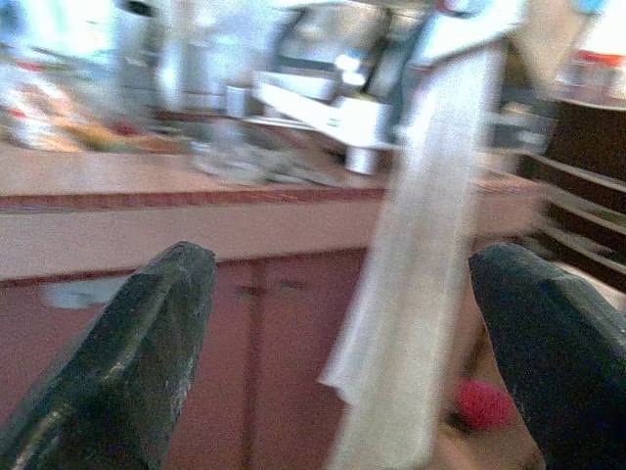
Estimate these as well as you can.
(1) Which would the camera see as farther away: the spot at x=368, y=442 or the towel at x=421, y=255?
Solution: I'd go with the spot at x=368, y=442.
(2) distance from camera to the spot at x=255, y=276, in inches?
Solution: Approximately 20.7 in.
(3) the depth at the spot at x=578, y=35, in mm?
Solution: Somewhere near 492 mm.
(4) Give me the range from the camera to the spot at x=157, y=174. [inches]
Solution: The depth is 15.9 in.
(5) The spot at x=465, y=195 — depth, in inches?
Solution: Somewhere near 18.9 in.
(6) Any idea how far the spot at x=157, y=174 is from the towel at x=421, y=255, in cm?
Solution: Best guess: 33.3 cm.
